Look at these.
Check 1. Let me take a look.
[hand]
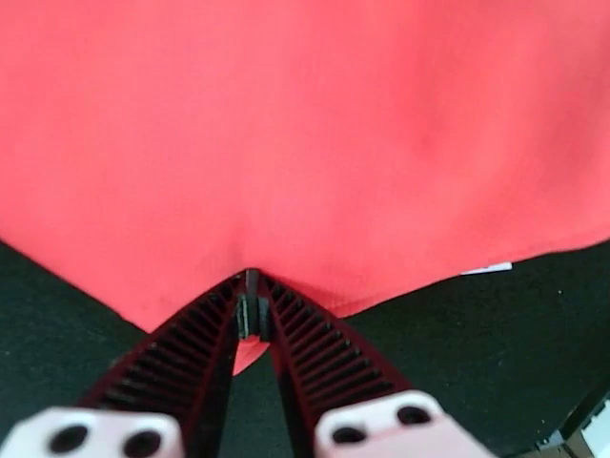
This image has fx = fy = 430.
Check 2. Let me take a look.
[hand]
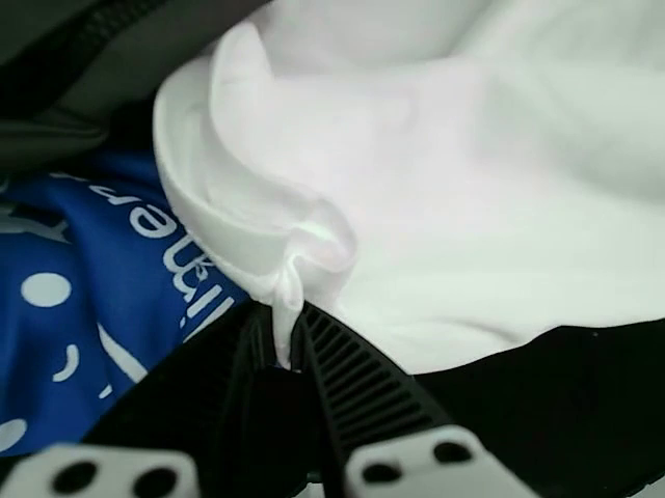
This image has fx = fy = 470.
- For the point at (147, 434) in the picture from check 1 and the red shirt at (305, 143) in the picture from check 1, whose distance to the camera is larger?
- the red shirt at (305, 143) in the picture from check 1
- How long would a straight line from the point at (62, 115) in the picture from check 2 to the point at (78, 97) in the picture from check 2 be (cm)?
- about 0.8 centimeters
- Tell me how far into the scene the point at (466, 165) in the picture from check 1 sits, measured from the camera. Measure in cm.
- about 12.0 centimeters
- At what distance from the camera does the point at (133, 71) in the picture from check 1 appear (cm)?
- about 10.4 centimeters
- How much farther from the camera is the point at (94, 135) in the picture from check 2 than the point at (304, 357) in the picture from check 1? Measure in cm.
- 3.2 centimeters
